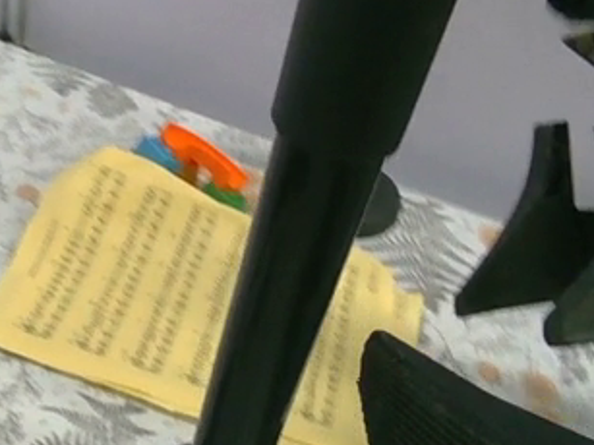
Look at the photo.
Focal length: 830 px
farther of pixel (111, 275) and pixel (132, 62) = pixel (132, 62)
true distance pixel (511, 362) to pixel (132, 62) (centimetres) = 52
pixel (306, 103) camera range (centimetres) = 13
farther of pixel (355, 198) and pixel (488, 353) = pixel (488, 353)
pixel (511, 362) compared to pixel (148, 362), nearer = pixel (148, 362)
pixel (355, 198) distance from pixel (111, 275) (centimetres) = 53
